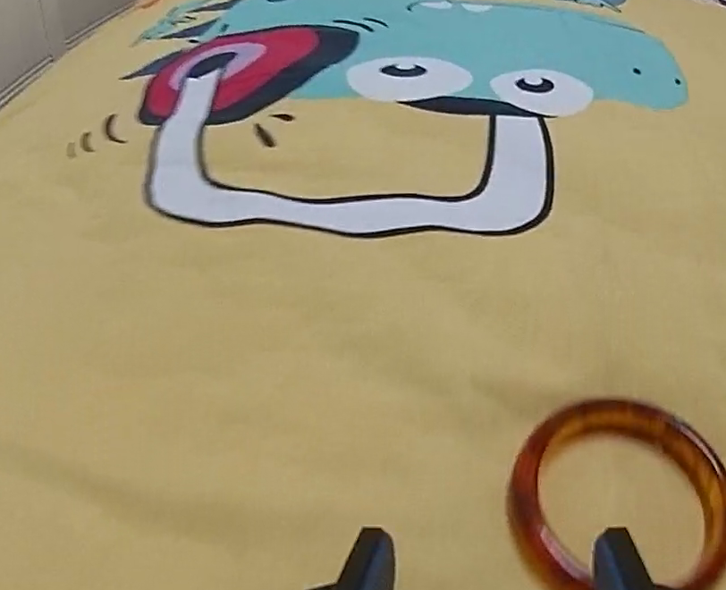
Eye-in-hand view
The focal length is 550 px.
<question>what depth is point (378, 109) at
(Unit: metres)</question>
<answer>0.332 m.</answer>
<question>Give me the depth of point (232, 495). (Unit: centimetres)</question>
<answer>The camera is 16.8 cm from point (232, 495).</answer>
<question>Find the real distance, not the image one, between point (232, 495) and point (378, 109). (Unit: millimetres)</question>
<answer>Around 247 mm.</answer>
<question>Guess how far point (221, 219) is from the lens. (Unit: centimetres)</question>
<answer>Roughly 27.4 cm.</answer>
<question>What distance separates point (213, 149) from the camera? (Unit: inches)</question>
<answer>I'd estimate 12.9 in.</answer>
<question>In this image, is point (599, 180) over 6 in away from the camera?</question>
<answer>yes</answer>
